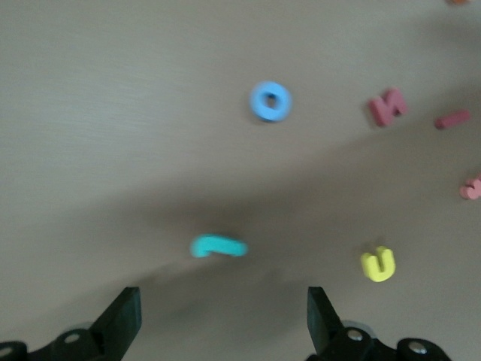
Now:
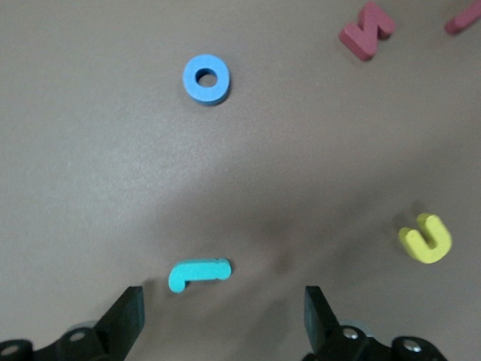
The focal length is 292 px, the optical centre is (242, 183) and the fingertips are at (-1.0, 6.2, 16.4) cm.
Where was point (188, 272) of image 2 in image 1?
[212, 244]
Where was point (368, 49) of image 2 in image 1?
[384, 119]
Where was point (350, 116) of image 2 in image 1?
[356, 162]
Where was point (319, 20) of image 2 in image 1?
[359, 86]
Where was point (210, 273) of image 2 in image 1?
[229, 249]
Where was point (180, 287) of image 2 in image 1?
[203, 254]
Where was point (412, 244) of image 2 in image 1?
[370, 265]
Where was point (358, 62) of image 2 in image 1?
[374, 125]
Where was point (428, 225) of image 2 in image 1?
[383, 255]
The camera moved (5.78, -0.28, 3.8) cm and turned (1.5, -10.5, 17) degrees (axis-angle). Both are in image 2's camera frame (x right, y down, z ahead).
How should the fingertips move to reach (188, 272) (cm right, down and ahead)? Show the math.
Same point in image 1: (212, 244)
Lens distortion: small
Without the rotation = (212, 244) rotated by (-1.5, 10.5, -17) degrees = (285, 250)
Disparity in x = 285 - 188 = 97 px
Pixels from centre = 285 - 242 = 43 px
Depth = (focal length * move right - pixels from centre * move ahead) / disparity = (292 * 5.78 - 43 * 3.8) / 97 = (1687.76 - 163.4) / 97 = 1524.36 / 97 = 15.7 cm
Right of the camera = (x - centre x) * depth / focal length = (188 - 242) * 15.7 / 292 = -2.9 cm
Down from the camera = (y - centre y) * depth / focal length = (272 - 183) * 15.7 / 292 = 4.8 cm
From the fingertips = (right, down, depth) - fingertips = (-2.9, 4.8, 15.7) - (-1.0, 6.2, 16.4) = (-1.9, -1.4, -0.7) cm
Between the fingers? maybe
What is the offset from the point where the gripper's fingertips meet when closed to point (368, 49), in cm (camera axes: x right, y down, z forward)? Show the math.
Same point in image 1: (384, 119)
Lens distortion: small
Without the rotation = (384, 119) rotated by (-1.5, 10.5, -17) degrees = (427, 70)
Disparity in x = 427 - 368 = 59 px
Pixels from centre = 427 - 242 = 185 px
Depth = (focal length * move right - pixels from centre * move ahead) / disparity = (292 * 5.78 - 185 * 3.8) / 59 = (1687.76 - 703) / 59 = 984.76 / 59 = 16.7 cm
Right of the camera ~ 7.3 cm
Down from the camera ~ -7.8 cm
From the fingertips = (right, down, depth) - fingertips = (7.3, -7.8, 16.7) - (-1.0, 6.2, 16.4) = (8.3, -14.0, 0.3) cm
Between the fingers? no
